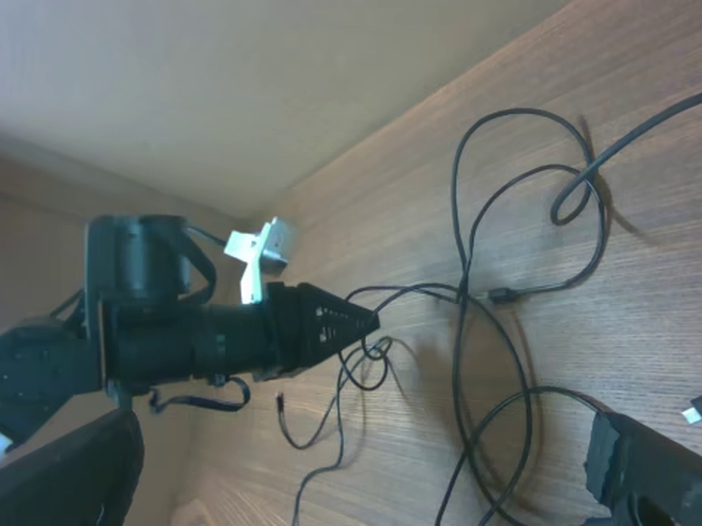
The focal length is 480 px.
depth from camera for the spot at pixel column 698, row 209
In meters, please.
It's 0.266 m away.
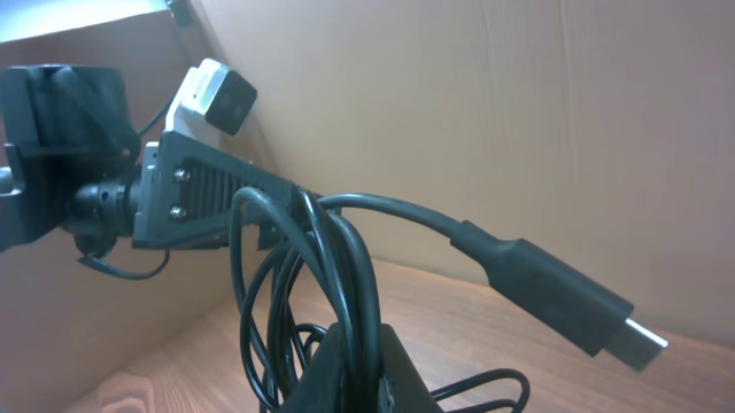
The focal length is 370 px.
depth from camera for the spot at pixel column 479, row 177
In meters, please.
It's 0.624 m away.
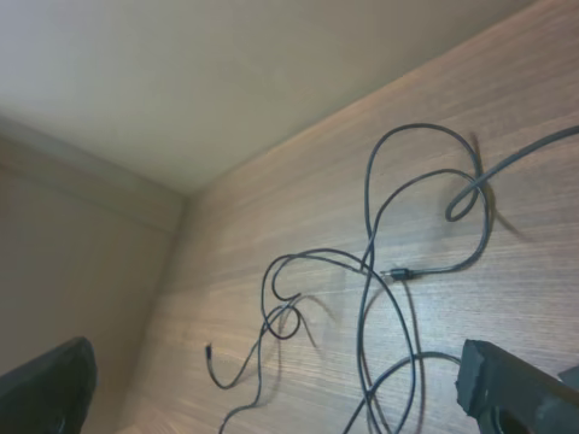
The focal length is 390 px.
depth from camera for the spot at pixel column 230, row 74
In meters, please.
It's 0.578 m away.
